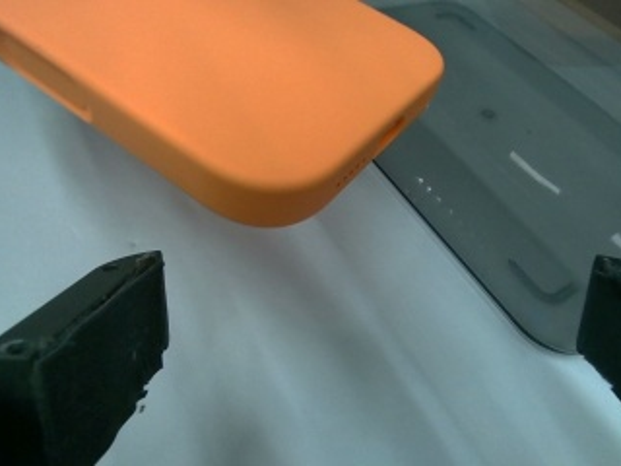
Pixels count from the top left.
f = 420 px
distance from camera to the point at <259, 408> (millimeters): 121
est. distance the point at <259, 408> to the point at <134, 121> (millimeters): 87
distance from camera to the point at <464, 63> (millimeters): 251
range to the point at <142, 332> (millimeters): 71
the point at <169, 33> depth estimate (millimeters): 84
which nearer the point at <134, 121> vs the point at <264, 362>: point at <134, 121>
estimated depth of the point at <39, 265> (millimeters): 140
